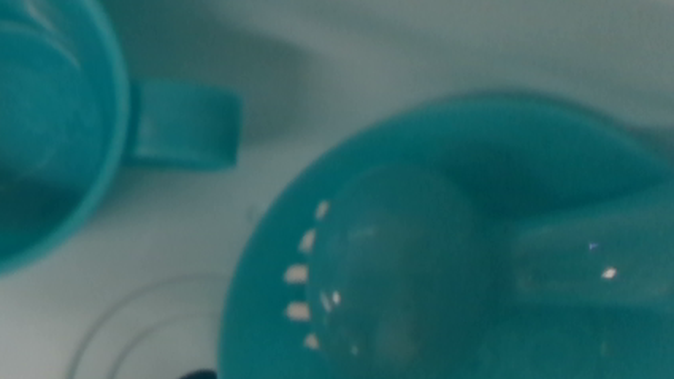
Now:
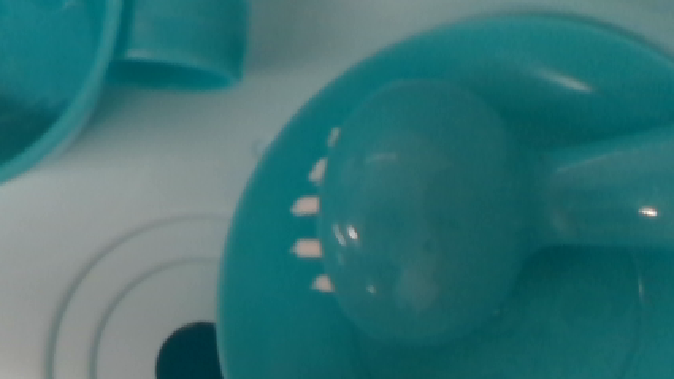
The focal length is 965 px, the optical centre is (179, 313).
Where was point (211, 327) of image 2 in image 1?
[213, 375]
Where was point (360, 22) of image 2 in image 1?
[343, 102]
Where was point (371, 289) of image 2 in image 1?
[355, 350]
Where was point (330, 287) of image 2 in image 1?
[318, 346]
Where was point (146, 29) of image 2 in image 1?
[152, 128]
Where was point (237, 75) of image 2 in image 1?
[232, 160]
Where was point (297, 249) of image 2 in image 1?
[289, 311]
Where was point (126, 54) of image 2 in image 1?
[135, 152]
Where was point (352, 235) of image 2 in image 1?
[337, 300]
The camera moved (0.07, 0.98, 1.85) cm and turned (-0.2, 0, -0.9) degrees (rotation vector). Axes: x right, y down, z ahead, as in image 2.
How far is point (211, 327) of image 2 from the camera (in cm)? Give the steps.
In image 1: (213, 375)
Lens distortion: small
Corrected for the turn = (213, 375) rotated by (0.2, 0, 0.9) degrees = (212, 372)
Shift in y = 372 - 327 = 45 px
Pixels from centre = 372 - 313 = 59 px
Depth = (focal length * move down - pixels from centre * move ahead) / shift = (965 * 0.98 - 59 * 1.85) / 45 = (945.7 - 109.15) / 45 = 836.55 / 45 = 18.6 cm
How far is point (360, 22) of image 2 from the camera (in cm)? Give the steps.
In image 1: (343, 102)
Lens distortion: small
Corrected for the turn = (343, 102) rotated by (0.2, 0, 0.9) degrees = (346, 101)
Shift in y = 101 - 22 = 79 px
Pixels from centre = 101 - 313 = -212 px
Depth = (focal length * move down - pixels from centre * move ahead) / shift = (965 * 0.98 - (-212) * 1.85) / 79 = (945.7 - (-392.2)) / 79 = 1337.9 / 79 = 16.9 cm
